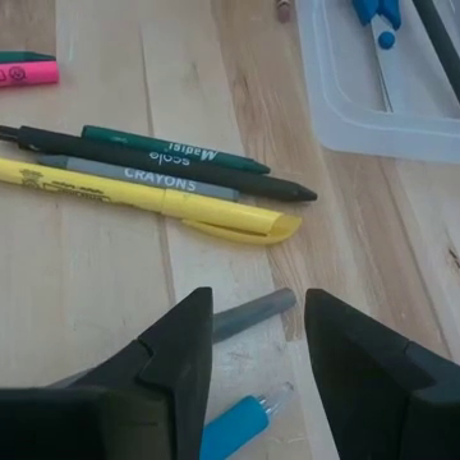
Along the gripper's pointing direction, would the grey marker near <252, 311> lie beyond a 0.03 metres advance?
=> Yes
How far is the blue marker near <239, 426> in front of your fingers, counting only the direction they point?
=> 2 centimetres
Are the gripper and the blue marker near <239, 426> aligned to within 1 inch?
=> No
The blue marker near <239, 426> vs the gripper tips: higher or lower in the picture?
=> Lower
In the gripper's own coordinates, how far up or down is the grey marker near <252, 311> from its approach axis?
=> Down 4 centimetres
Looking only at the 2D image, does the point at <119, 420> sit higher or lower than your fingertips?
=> Lower
